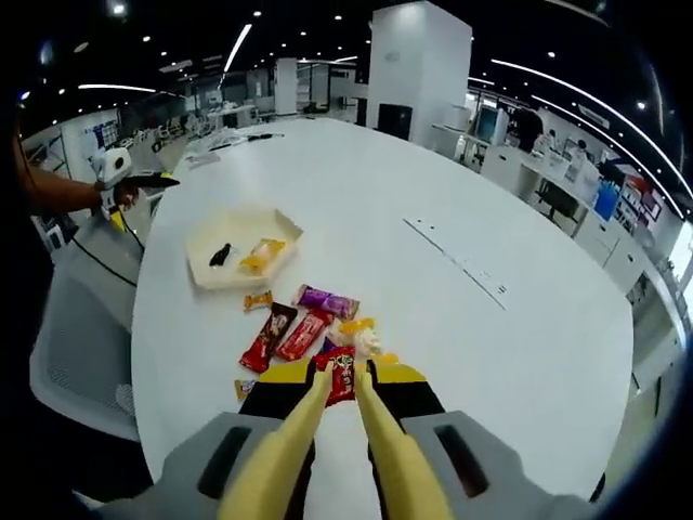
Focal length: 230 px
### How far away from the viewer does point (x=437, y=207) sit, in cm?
54.9

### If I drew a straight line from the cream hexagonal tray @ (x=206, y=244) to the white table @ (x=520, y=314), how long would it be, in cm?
58.7

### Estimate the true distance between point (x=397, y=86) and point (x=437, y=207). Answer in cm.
283.4

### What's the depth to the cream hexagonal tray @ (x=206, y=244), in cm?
38.1

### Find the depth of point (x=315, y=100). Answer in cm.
531.3

